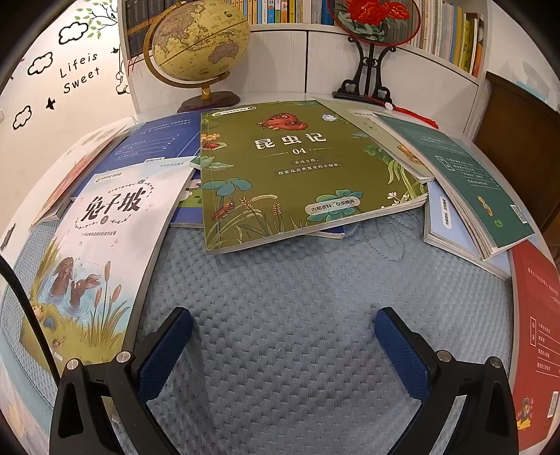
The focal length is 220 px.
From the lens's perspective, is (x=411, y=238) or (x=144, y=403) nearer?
(x=144, y=403)

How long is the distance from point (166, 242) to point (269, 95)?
1.366ft

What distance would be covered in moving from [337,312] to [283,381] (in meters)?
0.043

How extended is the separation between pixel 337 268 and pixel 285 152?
110 millimetres

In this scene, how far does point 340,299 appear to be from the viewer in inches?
4.17

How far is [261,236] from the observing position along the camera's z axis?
118 mm

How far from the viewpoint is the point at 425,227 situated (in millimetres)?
132

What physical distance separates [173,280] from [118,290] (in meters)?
0.040

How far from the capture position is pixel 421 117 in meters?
0.372

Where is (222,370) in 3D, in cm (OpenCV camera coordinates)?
(-2.8, 5.7, 8.5)

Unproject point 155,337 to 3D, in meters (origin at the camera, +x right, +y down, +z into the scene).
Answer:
(-0.055, 0.039, 0.075)

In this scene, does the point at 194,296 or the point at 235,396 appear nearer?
the point at 235,396

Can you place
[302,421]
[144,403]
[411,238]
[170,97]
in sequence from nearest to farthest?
[144,403] < [302,421] < [411,238] < [170,97]

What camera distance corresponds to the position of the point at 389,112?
0.352 m

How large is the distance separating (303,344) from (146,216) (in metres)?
0.140

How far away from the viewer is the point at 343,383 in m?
0.081

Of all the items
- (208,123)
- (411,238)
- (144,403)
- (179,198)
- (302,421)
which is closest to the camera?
(144,403)

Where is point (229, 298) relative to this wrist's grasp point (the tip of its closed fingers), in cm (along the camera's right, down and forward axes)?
(-2.8, -1.0, -2.2)

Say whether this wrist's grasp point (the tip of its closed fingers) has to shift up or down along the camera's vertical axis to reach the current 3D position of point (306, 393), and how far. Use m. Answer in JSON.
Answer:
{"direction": "down", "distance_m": 0.028}

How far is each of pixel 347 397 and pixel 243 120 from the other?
27.8 centimetres

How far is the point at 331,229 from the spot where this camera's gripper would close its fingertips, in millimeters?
56

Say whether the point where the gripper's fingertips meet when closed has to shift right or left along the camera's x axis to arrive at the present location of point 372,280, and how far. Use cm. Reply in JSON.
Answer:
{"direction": "right", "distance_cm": 4.9}

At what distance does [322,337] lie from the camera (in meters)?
0.095

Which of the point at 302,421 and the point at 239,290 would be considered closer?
the point at 302,421

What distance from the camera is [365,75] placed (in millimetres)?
355

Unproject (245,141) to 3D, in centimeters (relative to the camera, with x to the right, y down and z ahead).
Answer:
(-3.5, -10.1, 18.7)

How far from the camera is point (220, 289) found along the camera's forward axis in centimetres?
11.0
